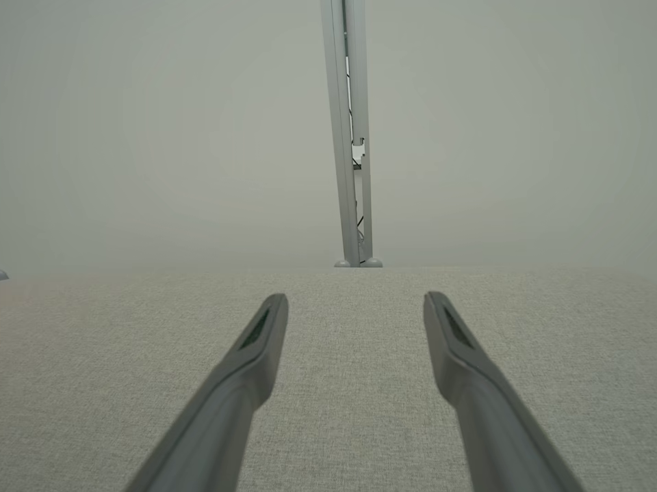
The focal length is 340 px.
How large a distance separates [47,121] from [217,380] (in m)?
0.939

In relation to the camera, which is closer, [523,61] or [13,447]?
[13,447]

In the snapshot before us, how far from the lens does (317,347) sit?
301mm

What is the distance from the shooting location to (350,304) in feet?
1.202

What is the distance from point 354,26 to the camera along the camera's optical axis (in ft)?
1.994

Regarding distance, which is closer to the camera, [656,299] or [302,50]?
[656,299]

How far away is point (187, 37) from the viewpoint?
651 mm

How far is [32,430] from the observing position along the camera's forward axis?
250 millimetres

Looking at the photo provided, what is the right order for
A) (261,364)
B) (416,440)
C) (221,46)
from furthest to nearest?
(221,46), (416,440), (261,364)

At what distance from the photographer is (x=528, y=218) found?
26.49 inches

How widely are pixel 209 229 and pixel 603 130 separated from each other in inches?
32.26

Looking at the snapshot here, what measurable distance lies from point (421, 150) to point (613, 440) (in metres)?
0.564

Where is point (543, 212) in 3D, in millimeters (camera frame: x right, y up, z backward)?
(436, 69, -663)

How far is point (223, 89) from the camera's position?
67.7 cm

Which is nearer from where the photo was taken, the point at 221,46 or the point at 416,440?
the point at 416,440

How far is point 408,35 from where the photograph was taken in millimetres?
594

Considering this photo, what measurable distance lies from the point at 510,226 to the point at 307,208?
16.92 inches

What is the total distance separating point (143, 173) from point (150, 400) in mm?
638

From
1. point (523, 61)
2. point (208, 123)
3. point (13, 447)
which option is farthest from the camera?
point (208, 123)

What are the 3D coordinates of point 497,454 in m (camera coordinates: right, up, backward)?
(0.031, -0.038, -0.057)

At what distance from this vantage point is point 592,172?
2.021ft

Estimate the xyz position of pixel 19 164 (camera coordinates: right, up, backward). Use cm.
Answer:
(-70.6, 18.6, -81.1)

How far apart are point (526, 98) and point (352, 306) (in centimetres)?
51.6
